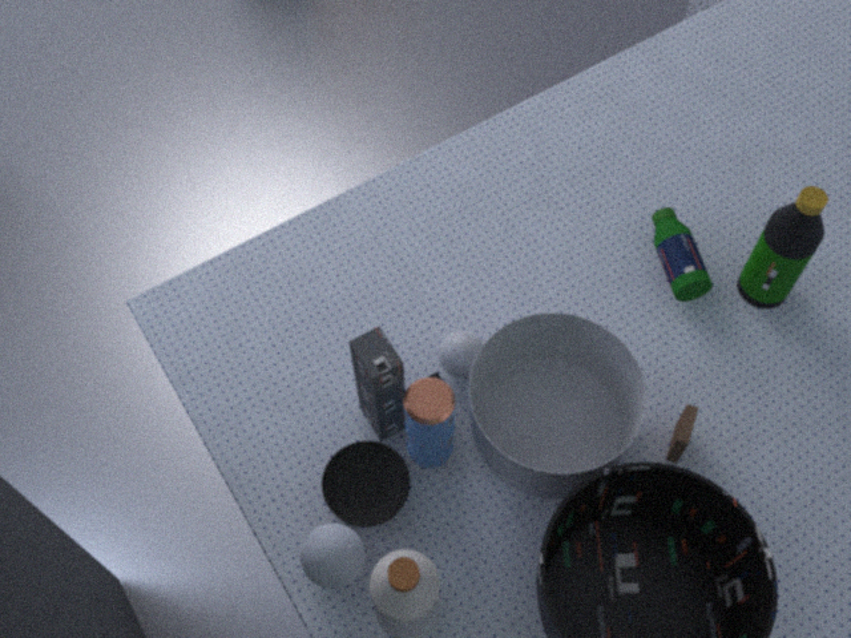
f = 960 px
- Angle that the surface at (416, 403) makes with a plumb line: 89 deg
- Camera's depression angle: 61 deg
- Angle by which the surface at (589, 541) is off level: 0 deg
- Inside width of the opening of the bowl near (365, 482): 9.4 cm
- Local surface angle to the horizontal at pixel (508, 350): 85 deg
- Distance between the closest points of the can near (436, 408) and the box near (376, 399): 1.0 cm
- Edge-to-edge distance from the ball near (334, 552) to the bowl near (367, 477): 0.6 cm
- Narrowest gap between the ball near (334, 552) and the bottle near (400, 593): 2.3 cm
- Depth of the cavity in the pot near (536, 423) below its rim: 9.8 cm
